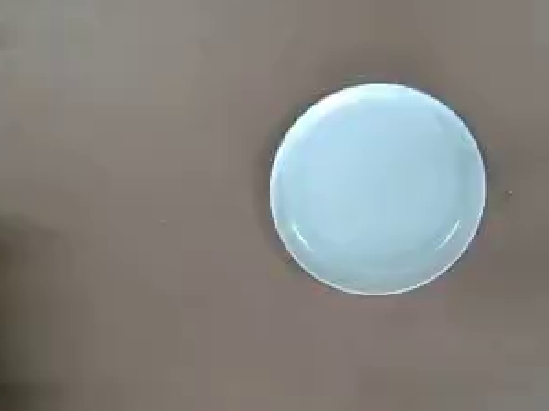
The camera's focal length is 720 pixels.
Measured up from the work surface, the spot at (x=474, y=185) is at 1.7 centimeters.
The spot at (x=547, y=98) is 0.0 centimeters above the work surface.
